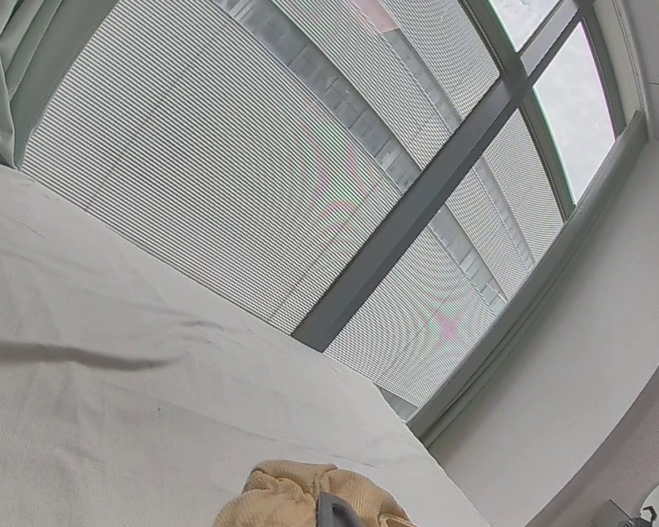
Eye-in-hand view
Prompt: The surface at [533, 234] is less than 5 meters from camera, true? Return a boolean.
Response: True

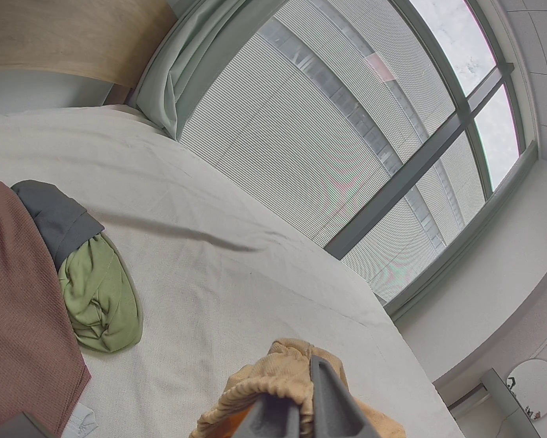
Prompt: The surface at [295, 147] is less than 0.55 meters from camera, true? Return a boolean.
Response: False

